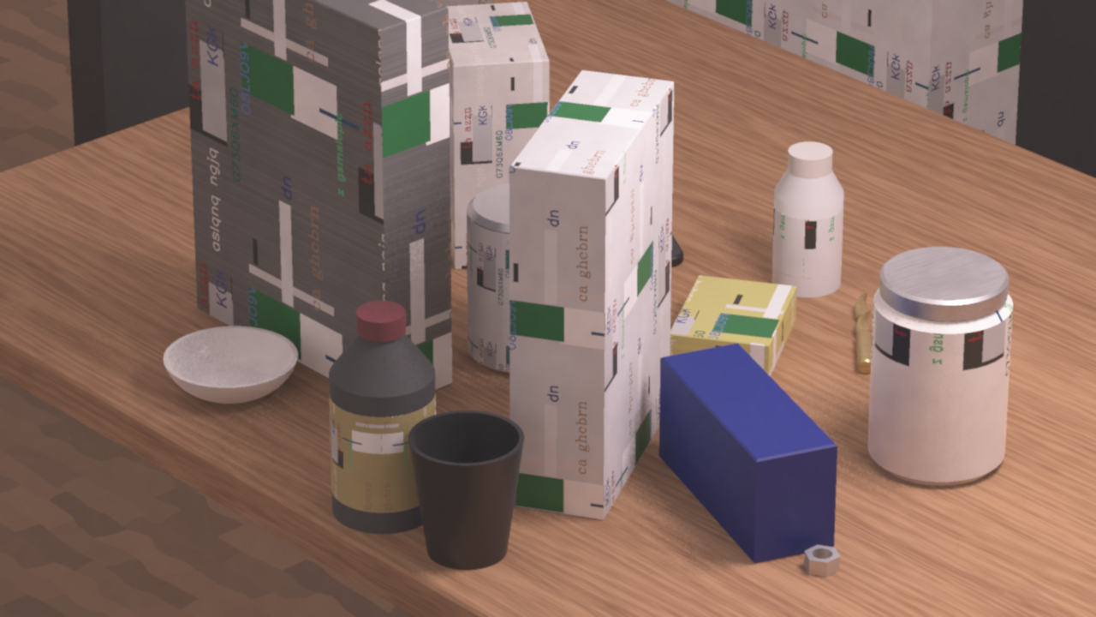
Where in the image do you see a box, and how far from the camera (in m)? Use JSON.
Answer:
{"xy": [590, 290], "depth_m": 2.637}

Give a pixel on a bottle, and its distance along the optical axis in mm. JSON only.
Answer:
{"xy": [808, 223], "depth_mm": 2956}

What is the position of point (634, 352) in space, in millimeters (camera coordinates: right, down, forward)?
(54, 27, 2725)

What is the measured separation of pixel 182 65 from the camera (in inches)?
172.66

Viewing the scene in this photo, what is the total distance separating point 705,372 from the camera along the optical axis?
272.6 centimetres

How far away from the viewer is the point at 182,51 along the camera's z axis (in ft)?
14.37

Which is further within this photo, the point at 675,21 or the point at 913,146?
the point at 675,21

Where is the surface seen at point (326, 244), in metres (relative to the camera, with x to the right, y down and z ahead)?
(-0.143, -0.041, 2.827)

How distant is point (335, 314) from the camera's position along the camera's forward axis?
111.95 inches

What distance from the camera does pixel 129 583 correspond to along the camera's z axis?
3.94 meters

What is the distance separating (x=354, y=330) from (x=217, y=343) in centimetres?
10.7

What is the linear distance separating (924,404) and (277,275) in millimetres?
451

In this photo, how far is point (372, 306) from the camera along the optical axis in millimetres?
2665

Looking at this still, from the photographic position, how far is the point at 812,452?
8.654ft

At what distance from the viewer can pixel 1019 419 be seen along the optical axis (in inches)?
111.21

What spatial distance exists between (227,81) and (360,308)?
0.26 meters

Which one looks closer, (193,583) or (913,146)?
(913,146)

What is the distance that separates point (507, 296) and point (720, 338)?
0.470 feet
